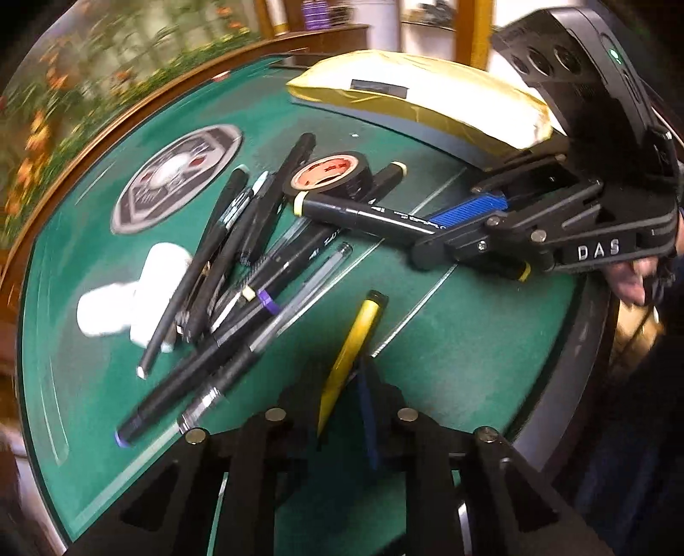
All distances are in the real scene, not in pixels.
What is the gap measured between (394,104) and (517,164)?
12.6 centimetres

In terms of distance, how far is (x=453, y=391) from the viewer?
0.12 meters

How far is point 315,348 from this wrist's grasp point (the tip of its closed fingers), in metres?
0.01

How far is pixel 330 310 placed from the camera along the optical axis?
0.472ft

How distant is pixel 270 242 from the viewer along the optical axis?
16.9 centimetres

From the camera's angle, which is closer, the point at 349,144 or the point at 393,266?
the point at 393,266

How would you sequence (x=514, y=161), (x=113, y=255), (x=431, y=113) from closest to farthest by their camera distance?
(x=514, y=161) → (x=431, y=113) → (x=113, y=255)

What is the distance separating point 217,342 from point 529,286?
0.19 metres

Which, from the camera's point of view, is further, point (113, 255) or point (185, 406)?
point (113, 255)

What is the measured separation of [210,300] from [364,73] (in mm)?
367

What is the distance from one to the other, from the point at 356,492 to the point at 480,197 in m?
0.17

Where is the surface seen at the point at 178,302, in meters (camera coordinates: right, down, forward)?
(-0.089, 0.004, 0.128)

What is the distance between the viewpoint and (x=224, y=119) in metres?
0.29

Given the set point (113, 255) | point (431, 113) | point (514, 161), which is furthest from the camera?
point (113, 255)

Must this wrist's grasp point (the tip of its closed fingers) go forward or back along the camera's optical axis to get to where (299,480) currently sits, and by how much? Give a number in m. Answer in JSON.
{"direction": "back", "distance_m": 0.025}

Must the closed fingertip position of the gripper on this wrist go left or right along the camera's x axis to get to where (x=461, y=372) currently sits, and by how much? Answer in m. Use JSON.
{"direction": "right", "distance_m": 0.064}

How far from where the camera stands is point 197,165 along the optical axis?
0.767 ft

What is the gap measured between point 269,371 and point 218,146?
26.2 centimetres

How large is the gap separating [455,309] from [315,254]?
0.09m

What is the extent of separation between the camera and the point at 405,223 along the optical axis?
132 millimetres

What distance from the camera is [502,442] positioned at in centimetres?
5.8

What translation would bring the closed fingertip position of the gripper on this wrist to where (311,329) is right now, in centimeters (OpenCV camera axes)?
(-1.4, -1.7, 1.0)

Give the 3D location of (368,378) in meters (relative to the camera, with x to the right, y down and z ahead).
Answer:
(0.012, 0.033, 0.101)

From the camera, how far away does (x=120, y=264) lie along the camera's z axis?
0.612 ft

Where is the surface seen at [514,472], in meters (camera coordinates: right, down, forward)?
(0.048, 0.048, 0.047)

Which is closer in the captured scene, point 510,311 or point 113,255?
point 510,311

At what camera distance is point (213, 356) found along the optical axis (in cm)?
12.1
